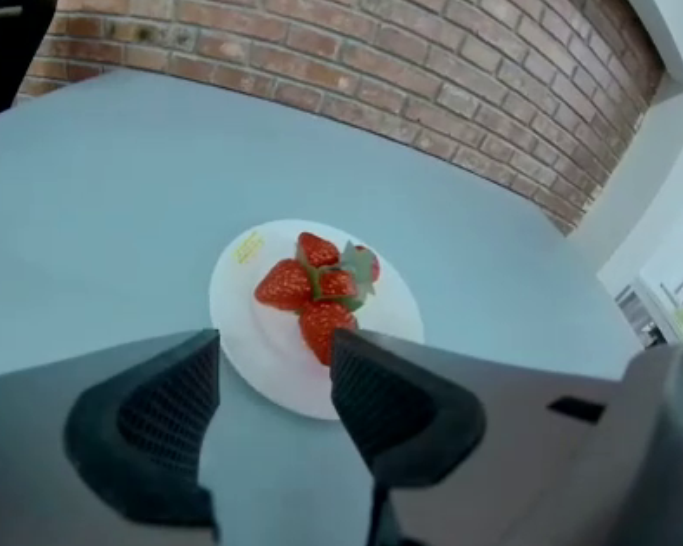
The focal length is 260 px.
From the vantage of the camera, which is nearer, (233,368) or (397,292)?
(233,368)

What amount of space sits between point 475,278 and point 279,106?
1.516 feet

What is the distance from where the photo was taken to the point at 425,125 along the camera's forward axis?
1.787 feet

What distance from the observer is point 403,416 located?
0.076 m

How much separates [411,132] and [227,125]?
426mm

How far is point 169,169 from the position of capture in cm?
20.8

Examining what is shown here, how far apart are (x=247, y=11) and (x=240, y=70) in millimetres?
121

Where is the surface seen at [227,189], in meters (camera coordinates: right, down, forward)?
(-0.109, -0.079, 0.227)

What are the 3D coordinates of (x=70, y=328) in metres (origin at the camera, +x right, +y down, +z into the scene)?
(-0.143, 0.041, 0.099)

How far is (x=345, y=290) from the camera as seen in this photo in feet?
0.513

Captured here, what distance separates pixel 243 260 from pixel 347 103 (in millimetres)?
480

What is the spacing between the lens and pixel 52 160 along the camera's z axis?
0.460 feet

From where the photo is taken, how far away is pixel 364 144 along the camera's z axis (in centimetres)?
46.9

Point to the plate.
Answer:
(285, 328)

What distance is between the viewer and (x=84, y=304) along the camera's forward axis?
0.361 feet

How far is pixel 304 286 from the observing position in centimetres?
15.1

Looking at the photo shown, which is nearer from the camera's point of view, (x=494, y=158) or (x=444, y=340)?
(x=444, y=340)

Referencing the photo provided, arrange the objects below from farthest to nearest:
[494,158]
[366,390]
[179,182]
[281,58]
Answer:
[494,158]
[281,58]
[179,182]
[366,390]
